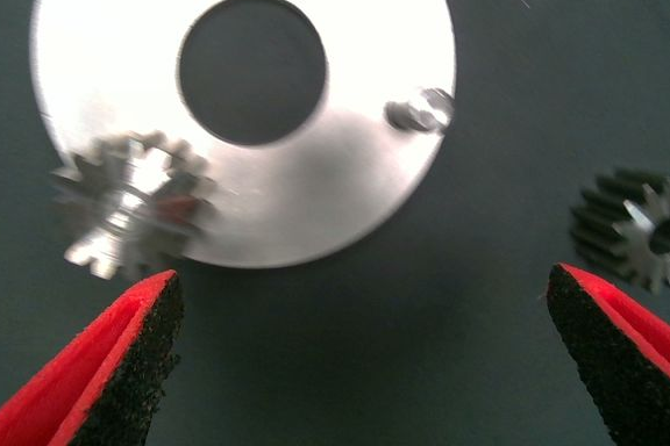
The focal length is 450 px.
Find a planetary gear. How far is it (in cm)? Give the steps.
Pixel: (635, 224)
Opposite edges: (634, 171), (634, 282)
Apparent size = 282 − 171 = 111 px
True size ≈ 4.4 cm
Depth = focal length × true size ÷ apparent size = 450 × 4.4 ÷ 111 = 17.8 cm
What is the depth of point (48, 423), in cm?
6.4
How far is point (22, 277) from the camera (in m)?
0.159
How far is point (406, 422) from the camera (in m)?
0.187
